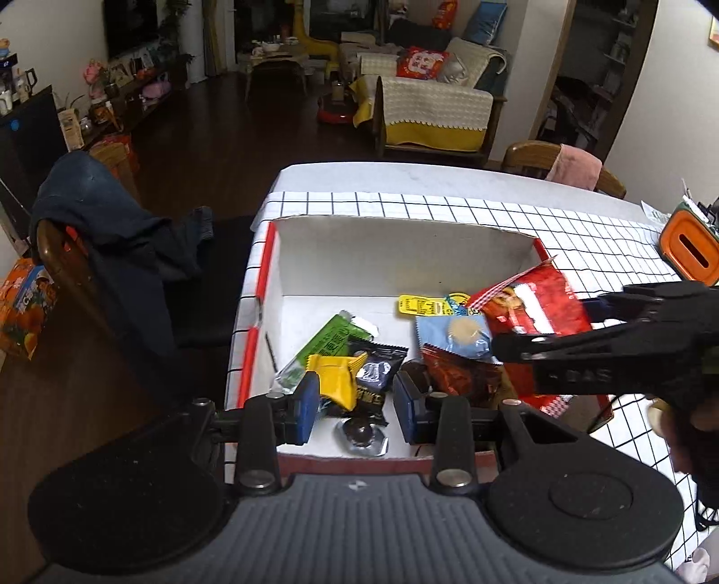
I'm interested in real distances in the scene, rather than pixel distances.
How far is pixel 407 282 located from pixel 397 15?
183.07 inches

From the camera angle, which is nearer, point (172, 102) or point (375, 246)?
point (375, 246)

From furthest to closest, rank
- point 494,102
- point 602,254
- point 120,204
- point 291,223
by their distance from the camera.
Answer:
point 494,102 > point 120,204 > point 602,254 > point 291,223

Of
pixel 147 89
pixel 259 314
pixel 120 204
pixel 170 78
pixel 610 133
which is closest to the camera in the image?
pixel 259 314

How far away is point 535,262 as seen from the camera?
0.322 meters

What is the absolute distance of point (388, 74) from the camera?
2.123m

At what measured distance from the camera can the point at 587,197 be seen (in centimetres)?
63.7

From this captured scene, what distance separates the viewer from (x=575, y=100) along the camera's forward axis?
8.113ft

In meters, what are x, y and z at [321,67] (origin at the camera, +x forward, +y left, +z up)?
(3.501, 0.445, 2.949)

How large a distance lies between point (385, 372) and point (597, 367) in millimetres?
187

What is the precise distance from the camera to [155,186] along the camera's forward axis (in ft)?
5.697

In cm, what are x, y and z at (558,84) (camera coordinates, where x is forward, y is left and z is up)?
(268.5, -227.0, 242.4)

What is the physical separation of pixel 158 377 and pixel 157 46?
4.021m

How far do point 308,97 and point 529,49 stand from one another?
6.744 ft

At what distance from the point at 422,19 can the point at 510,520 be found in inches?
165.30

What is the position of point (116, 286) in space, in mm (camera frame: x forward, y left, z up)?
(574, 501, 29)

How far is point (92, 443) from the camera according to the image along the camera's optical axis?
830 millimetres

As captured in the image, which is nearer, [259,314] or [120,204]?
[259,314]

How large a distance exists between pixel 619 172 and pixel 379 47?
3.163 meters

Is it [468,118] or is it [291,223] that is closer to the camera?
[291,223]

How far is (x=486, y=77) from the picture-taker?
5.473 feet

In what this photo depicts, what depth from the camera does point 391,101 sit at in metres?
1.697

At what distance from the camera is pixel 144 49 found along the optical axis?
230.0 cm
